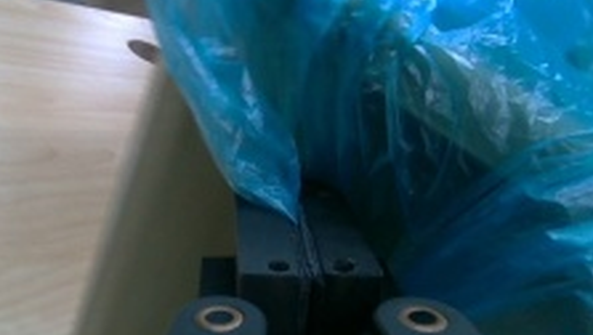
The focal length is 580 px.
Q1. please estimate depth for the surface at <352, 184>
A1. about 0.119 metres

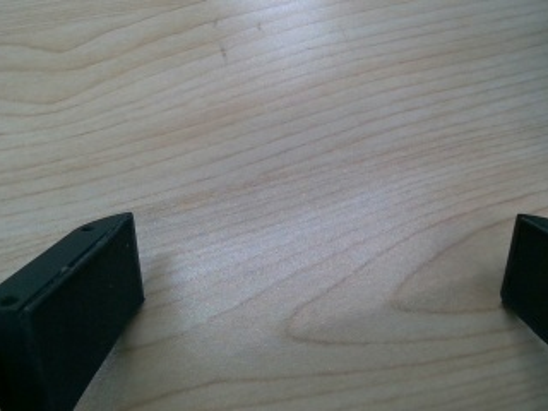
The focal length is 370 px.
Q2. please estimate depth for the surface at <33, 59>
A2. about 0.136 metres

